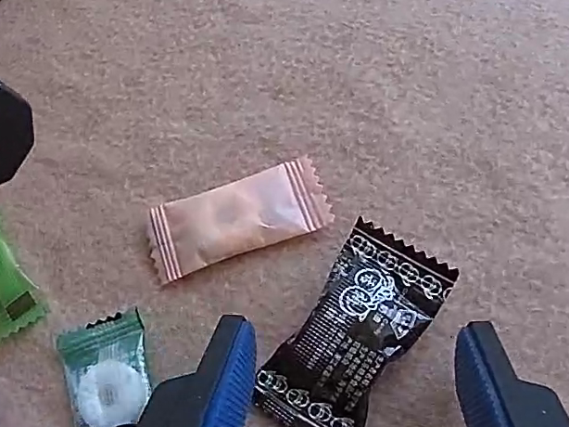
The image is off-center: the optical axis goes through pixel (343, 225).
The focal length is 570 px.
What is the position of the dark green mint expressed in the camera frame? Axes: x right, y up, z backward. Answer in millimeters. Answer: [-61, -45, -127]
